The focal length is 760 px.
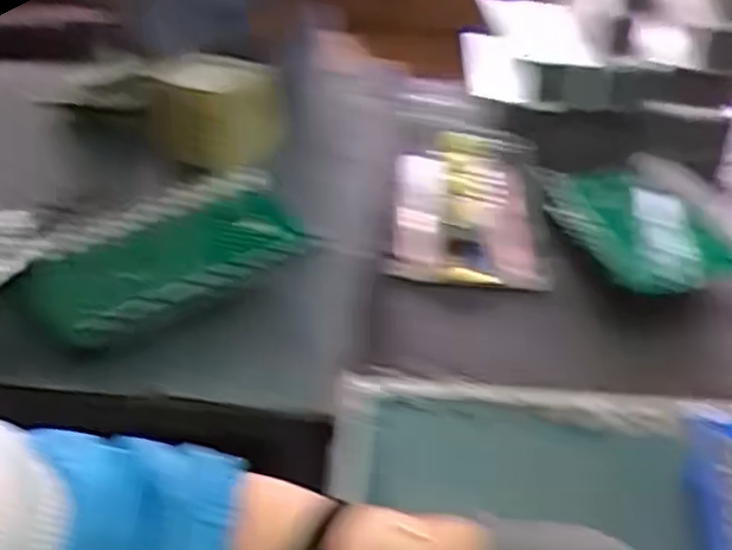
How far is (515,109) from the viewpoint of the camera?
1.018 m

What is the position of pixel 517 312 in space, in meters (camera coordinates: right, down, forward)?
(0.144, 0.036, 0.722)

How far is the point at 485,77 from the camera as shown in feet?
4.160

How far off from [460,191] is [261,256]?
0.824 feet

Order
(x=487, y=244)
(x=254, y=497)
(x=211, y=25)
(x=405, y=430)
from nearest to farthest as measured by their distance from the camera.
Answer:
(x=254, y=497)
(x=405, y=430)
(x=487, y=244)
(x=211, y=25)

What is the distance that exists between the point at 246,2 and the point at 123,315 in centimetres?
71.1

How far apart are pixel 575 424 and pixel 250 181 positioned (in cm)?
41.5

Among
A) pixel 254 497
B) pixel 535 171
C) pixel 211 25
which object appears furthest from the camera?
pixel 211 25

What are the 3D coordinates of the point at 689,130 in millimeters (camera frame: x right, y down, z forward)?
(433, -192, 1011)

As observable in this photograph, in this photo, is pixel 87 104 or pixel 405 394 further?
pixel 87 104

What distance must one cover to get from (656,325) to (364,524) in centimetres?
44.0

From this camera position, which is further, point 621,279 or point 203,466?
point 621,279

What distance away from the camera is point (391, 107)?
3.590ft

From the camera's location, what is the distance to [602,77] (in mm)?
953

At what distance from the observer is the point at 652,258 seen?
2.419 feet

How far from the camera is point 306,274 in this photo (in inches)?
28.52

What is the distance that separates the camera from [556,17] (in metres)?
1.098

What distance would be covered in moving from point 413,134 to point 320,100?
230mm

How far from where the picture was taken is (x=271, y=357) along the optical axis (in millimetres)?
651

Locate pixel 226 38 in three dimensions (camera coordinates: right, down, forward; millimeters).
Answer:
(-250, -424, 1357)

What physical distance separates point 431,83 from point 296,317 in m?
0.584

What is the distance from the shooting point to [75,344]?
64.7 centimetres
